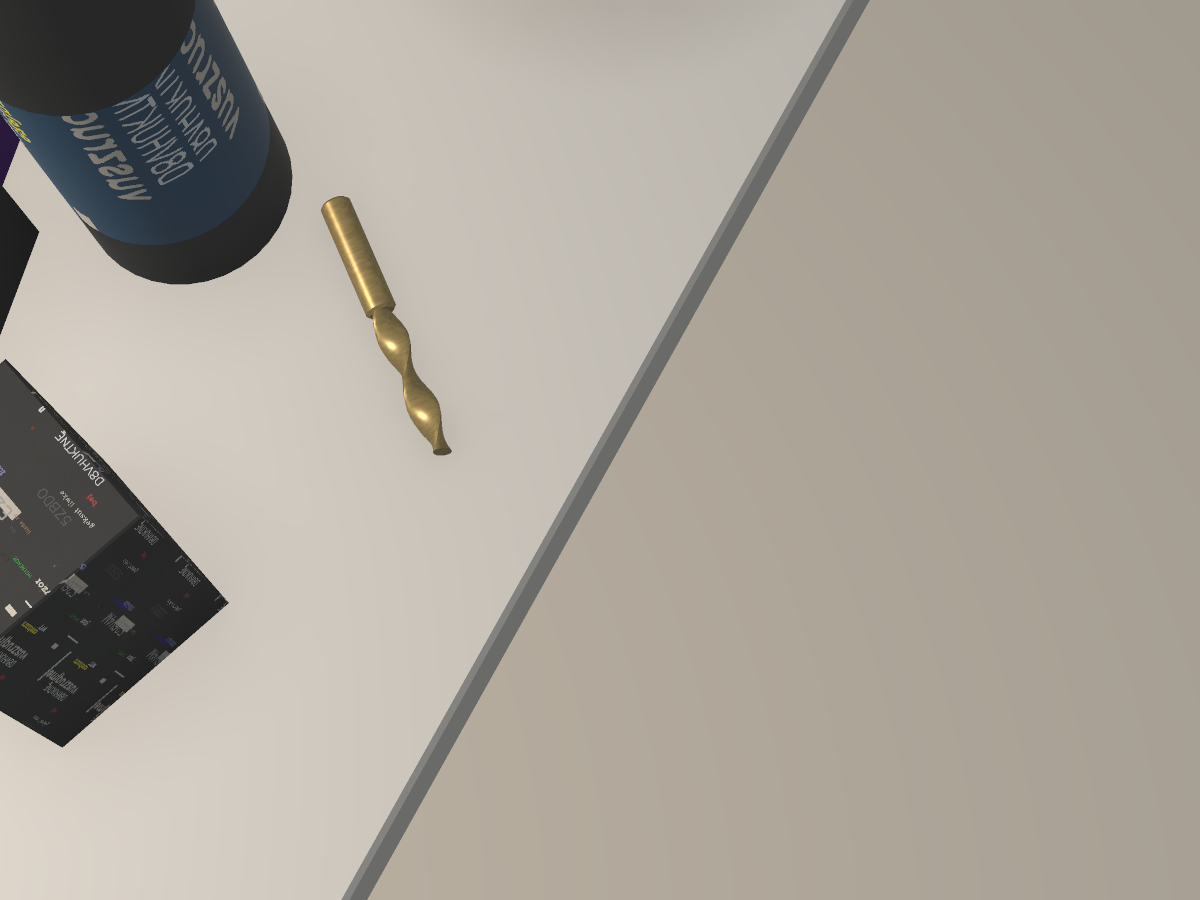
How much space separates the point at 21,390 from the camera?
2.570ft

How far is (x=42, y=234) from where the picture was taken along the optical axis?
927mm

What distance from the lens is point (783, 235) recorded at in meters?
1.613

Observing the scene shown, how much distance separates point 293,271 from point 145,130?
0.128 m

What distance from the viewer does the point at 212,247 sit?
0.892m

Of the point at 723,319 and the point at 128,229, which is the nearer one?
the point at 128,229

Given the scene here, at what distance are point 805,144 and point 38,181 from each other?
776mm

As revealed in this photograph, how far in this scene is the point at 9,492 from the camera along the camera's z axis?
775 mm

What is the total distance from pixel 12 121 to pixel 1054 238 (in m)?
0.926

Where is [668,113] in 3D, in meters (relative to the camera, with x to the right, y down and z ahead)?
(0.024, -0.119, 0.921)

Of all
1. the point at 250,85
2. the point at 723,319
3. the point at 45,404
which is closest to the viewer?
the point at 45,404

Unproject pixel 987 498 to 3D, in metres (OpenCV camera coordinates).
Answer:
(0.233, 0.029, 1.557)

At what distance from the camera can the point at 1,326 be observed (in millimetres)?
917

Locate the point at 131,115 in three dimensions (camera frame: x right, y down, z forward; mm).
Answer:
(-142, -101, 784)

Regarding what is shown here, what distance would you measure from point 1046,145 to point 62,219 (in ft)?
2.755

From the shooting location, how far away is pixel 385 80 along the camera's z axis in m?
0.933

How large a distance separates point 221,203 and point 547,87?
0.132 meters

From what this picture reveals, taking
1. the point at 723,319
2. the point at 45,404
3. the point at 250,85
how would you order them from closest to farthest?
the point at 45,404, the point at 250,85, the point at 723,319

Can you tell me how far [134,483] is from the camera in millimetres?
899

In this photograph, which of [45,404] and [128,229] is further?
[128,229]

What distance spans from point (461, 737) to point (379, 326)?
0.679 metres

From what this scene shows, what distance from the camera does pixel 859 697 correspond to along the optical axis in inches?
60.23

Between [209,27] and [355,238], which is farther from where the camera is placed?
[355,238]
